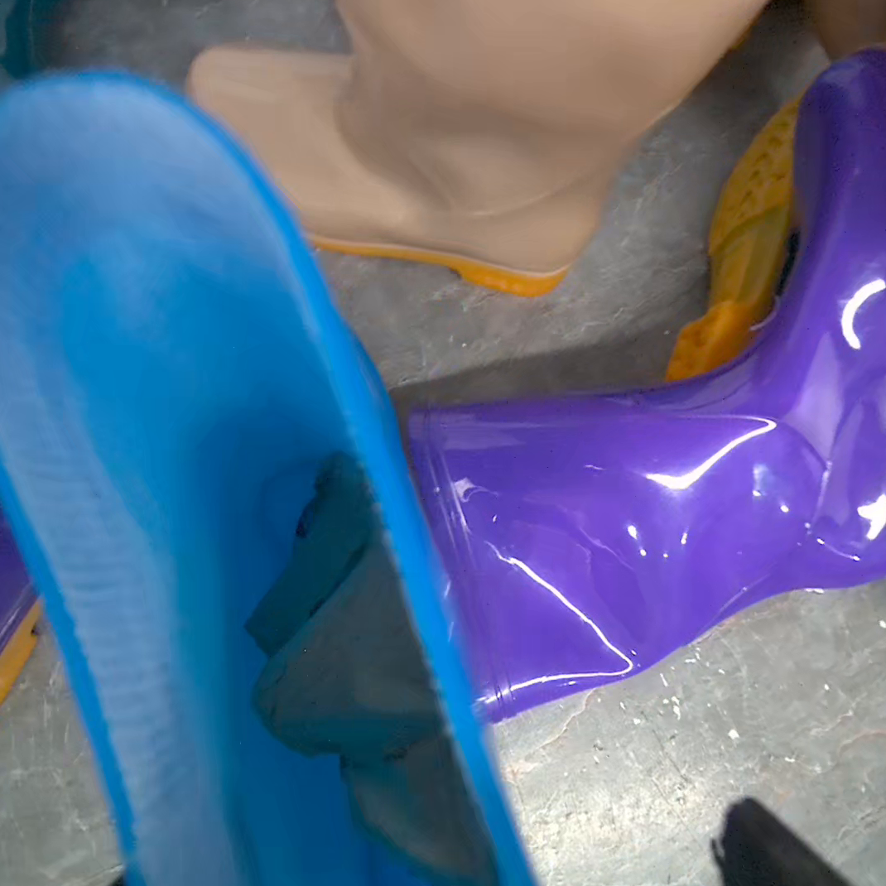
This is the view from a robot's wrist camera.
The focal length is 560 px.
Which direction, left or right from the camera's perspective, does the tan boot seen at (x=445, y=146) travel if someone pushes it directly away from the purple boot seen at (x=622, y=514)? left
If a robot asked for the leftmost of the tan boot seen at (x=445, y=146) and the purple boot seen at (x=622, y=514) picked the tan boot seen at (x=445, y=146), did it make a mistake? no
